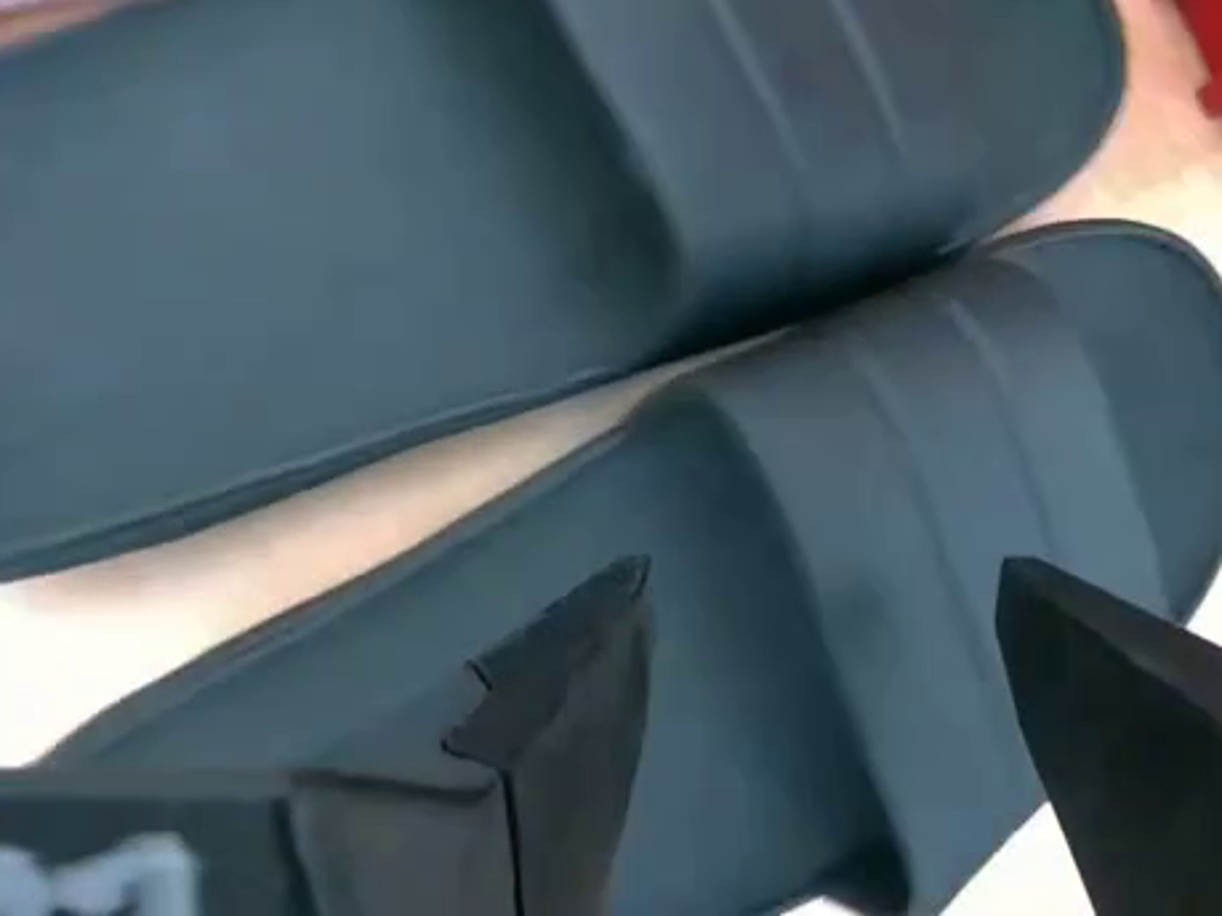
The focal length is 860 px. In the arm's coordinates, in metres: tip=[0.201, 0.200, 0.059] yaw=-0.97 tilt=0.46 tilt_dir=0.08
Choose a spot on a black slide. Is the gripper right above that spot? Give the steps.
Black slide: pixel (858, 544)
Where the gripper would land: (788, 573)
Error right in the image ≈ 0.011 m
Error up in the image ≈ 0.004 m
Image right, in the arm's axes = (cos(yaw), sin(yaw)) = (cos(-0.97), sin(-0.97)) = (0.565, -0.825)
Image up, in the arm's axes = (-sin(yaw), cos(yaw)) = (0.825, 0.565)
Move = error right · image right + error up · image up = 0.011 · (0.565, -0.825) + 0.004 · (0.825, 0.565) = (0.010, -0.007) m
Target = tip + move = (0.201, 0.200) + (0.010, -0.007) = (0.211, 0.193) m
Length of the move = √(0.010² + (-0.007)²) = 0.012 m
Lined up (within 0.02 m)? 0.012 < 0.02, so yes
